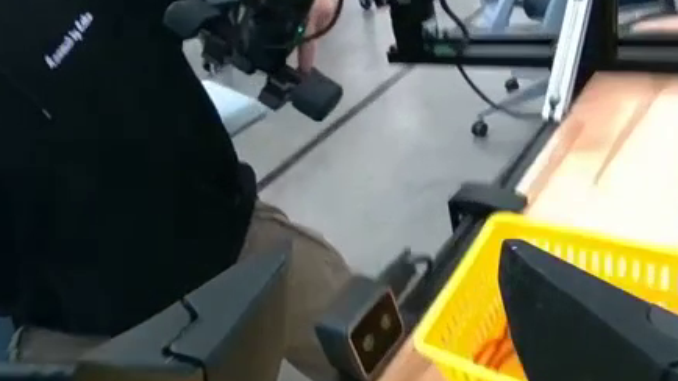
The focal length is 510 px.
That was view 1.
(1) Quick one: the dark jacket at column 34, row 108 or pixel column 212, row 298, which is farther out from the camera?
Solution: The dark jacket at column 34, row 108, it's more distant.
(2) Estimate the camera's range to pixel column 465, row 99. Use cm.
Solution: The camera is 239 cm from pixel column 465, row 99.
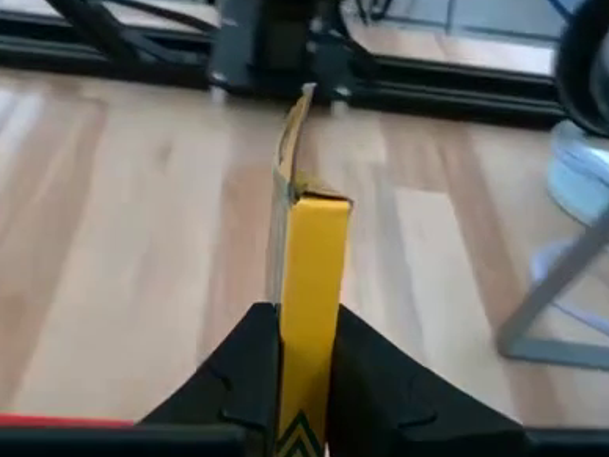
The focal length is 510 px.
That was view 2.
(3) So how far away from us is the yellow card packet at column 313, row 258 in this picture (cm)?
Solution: I'd say 8 cm.
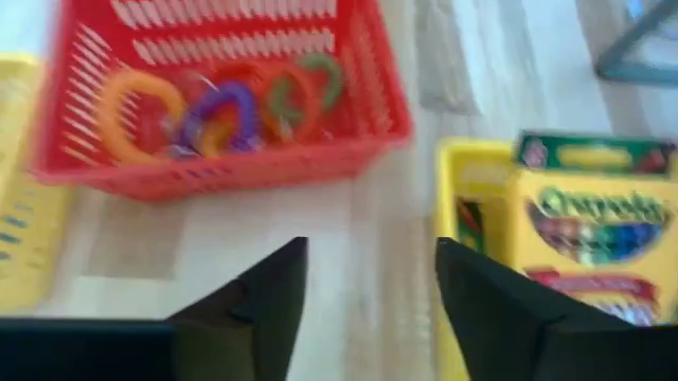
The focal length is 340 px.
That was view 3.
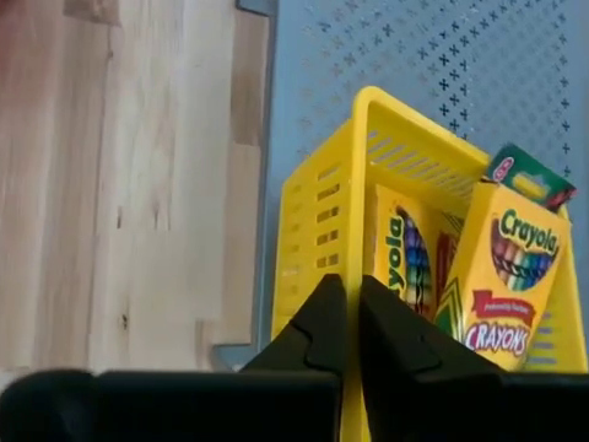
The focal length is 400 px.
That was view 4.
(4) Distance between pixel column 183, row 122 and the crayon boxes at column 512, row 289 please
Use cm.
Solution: Roughly 28 cm.
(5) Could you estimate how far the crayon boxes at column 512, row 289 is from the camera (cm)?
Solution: Approximately 15 cm.
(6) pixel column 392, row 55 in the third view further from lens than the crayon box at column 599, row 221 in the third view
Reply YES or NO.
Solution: YES
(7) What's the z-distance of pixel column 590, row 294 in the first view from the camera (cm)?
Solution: Maybe 8 cm.
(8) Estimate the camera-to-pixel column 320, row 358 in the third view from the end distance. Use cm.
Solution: Estimated at 9 cm.
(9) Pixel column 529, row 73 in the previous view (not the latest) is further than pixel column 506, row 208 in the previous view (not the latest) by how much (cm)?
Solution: Roughly 9 cm.
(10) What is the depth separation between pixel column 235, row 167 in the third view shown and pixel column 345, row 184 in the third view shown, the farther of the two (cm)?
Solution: 5 cm.
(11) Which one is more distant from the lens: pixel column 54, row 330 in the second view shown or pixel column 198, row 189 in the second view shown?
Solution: Pixel column 198, row 189 in the second view shown is deeper.
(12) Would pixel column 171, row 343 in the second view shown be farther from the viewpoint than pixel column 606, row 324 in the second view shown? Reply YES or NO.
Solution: NO
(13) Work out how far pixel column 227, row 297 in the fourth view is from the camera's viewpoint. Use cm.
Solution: It's 33 cm away.
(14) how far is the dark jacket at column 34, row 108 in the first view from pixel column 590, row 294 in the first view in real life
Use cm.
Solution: They're about 46 cm apart.
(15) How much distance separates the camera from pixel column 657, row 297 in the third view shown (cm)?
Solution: The depth is 14 cm.
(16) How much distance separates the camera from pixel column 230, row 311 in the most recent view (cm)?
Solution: The camera is 33 cm from pixel column 230, row 311 in the most recent view.
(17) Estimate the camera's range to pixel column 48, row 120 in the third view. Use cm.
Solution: Its depth is about 14 cm.
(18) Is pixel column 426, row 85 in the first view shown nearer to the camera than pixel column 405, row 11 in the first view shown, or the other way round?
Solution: It's pixel column 405, row 11 in the first view shown.
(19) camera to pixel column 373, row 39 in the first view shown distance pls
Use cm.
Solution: Somewhere near 342 cm.
